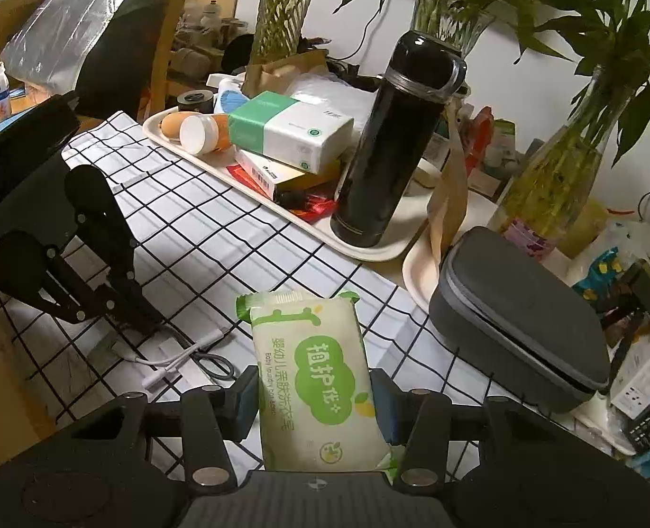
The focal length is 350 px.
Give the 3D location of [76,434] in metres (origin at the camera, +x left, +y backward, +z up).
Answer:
(0.055, -0.058, -0.037)

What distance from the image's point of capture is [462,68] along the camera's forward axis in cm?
24.5

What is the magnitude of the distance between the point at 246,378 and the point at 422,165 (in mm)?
536

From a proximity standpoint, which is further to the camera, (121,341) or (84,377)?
(121,341)

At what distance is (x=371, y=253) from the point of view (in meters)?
0.388

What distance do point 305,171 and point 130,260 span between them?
23.3 cm

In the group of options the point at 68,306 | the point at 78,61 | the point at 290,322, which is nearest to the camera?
the point at 290,322

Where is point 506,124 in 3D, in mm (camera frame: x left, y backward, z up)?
(-393, -660, 309)

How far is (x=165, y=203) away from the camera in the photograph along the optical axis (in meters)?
0.382

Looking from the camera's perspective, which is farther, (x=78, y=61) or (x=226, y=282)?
(x=78, y=61)

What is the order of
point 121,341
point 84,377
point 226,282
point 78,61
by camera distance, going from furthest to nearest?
point 78,61 > point 226,282 > point 121,341 > point 84,377

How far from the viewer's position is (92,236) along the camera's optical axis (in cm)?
23.5

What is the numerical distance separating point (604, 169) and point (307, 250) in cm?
82.0

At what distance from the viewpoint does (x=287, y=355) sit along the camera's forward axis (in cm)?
12.8

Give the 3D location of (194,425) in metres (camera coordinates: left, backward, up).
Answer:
(0.030, -0.070, -0.036)

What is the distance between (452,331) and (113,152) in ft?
1.601

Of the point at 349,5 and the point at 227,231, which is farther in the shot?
the point at 349,5

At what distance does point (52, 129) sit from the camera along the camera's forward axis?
16.4 centimetres

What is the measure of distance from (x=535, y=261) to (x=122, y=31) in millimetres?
799

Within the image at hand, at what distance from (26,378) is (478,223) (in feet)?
1.912

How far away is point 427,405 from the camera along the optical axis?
0.273ft

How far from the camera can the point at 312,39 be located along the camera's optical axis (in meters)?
0.907

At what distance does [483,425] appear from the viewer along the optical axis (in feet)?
0.244
